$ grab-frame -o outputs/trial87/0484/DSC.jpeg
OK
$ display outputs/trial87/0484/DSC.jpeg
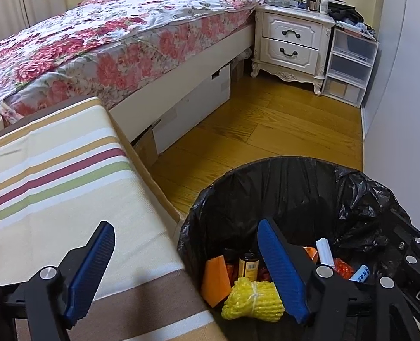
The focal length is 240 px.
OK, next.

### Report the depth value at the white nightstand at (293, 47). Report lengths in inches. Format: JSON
{"answer_in": 54.2}

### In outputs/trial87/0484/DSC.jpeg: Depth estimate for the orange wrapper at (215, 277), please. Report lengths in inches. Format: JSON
{"answer_in": 10.0}

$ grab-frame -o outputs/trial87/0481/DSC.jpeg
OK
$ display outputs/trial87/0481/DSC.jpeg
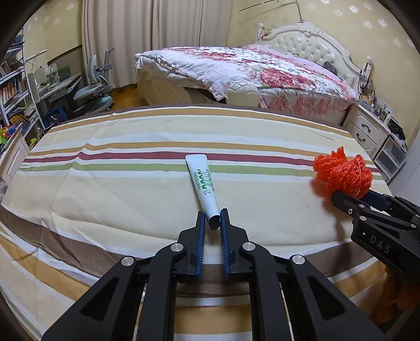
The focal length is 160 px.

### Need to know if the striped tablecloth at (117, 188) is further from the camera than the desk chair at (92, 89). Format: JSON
{"answer": false}

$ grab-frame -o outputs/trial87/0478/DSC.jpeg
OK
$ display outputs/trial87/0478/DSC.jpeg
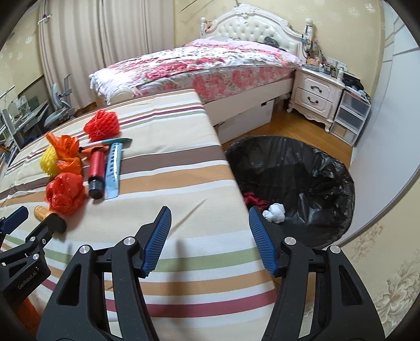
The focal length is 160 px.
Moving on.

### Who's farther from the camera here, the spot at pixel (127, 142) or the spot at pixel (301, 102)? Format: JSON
{"answer": "spot at pixel (301, 102)"}

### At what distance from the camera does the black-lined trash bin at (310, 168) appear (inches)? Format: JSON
{"answer_in": 12.7}

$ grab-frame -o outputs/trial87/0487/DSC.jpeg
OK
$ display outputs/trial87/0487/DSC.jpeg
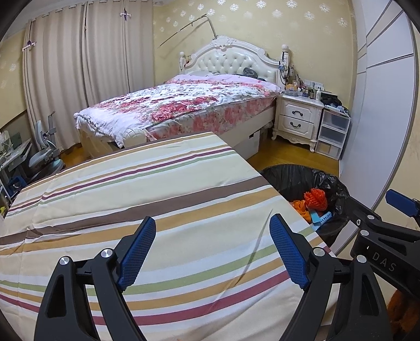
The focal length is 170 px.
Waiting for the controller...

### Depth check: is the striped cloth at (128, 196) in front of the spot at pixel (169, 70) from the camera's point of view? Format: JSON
{"answer": true}

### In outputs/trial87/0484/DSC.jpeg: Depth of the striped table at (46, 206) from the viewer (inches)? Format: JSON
{"answer_in": 6.3}

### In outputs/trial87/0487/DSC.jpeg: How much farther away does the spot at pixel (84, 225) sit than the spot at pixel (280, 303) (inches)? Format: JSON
{"answer_in": 3.8}

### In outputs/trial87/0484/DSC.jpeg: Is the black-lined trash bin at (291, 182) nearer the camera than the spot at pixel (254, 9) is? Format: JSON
{"answer": true}

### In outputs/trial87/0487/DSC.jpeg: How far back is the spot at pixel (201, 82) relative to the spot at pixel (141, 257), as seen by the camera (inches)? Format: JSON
{"answer_in": 72.1}

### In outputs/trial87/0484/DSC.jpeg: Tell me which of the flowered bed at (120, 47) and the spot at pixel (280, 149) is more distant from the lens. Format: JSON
{"answer": "spot at pixel (280, 149)"}

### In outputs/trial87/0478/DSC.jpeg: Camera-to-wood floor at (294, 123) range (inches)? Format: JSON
{"answer_in": 57.2}

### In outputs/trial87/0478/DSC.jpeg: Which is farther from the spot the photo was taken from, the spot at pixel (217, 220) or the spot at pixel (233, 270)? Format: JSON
{"answer": "spot at pixel (217, 220)"}

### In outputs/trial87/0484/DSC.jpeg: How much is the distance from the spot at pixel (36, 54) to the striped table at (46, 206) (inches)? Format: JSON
{"answer_in": 22.4}

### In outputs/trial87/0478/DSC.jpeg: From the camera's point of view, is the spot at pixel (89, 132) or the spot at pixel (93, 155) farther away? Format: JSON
{"answer": "spot at pixel (89, 132)"}

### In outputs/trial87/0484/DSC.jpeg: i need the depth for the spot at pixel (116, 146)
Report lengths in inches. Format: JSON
{"answer_in": 8.2}

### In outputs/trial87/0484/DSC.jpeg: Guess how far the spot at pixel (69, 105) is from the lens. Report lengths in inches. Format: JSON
{"answer_in": 10.6}

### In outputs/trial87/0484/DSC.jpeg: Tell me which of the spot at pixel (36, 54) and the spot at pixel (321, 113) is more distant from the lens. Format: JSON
{"answer": "spot at pixel (321, 113)"}

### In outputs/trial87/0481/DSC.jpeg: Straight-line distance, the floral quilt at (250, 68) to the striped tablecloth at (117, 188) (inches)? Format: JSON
{"answer_in": 23.7}

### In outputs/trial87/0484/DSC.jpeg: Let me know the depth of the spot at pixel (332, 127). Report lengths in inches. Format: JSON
{"answer_in": 50.7}

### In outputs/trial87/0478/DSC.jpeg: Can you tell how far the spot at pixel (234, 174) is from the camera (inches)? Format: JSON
{"answer_in": 13.9}

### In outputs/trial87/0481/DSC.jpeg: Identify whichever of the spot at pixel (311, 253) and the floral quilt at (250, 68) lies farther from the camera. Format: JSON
{"answer": "floral quilt at (250, 68)"}

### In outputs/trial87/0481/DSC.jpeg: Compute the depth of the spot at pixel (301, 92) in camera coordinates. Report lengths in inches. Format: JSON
{"answer_in": 22.1}

